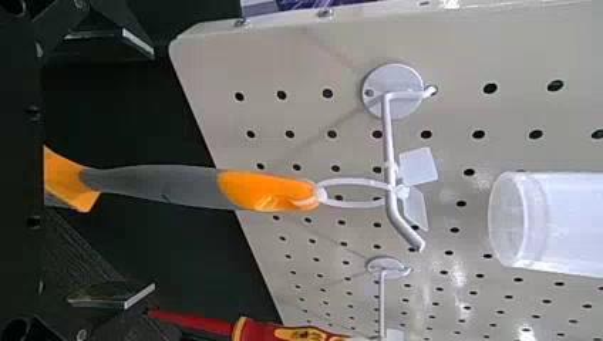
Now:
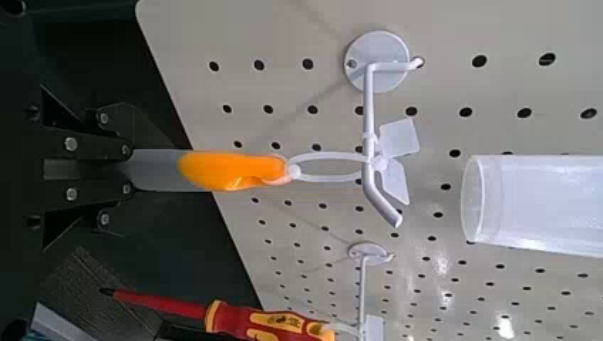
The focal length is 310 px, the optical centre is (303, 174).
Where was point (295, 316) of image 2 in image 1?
[316, 330]
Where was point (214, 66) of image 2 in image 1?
[239, 96]
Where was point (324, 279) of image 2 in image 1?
[343, 292]
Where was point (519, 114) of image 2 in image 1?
[531, 135]
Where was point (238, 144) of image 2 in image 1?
[260, 166]
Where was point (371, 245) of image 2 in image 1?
[389, 259]
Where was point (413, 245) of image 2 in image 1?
[430, 259]
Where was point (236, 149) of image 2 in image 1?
[259, 171]
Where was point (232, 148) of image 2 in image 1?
[255, 169]
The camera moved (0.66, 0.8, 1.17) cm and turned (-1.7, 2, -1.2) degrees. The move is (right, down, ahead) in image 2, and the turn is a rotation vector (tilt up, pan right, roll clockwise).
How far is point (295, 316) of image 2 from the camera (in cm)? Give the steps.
In image 1: (316, 330)
Lens distortion: small
Without the rotation = (316, 330) rotated by (1.7, -2, 1.2) degrees = (302, 319)
Disparity in x = 302 - 295 = 7 px, too small to triangulate
Depth by eye ≈ 23.9 cm
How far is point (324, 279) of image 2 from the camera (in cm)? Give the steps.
In image 1: (343, 292)
Lens distortion: small
Without the rotation = (343, 292) rotated by (1.7, -2, 1.2) degrees = (329, 282)
Disparity in x = 329 - 324 = 5 px, too small to triangulate
Depth by eye ≈ 32.8 cm
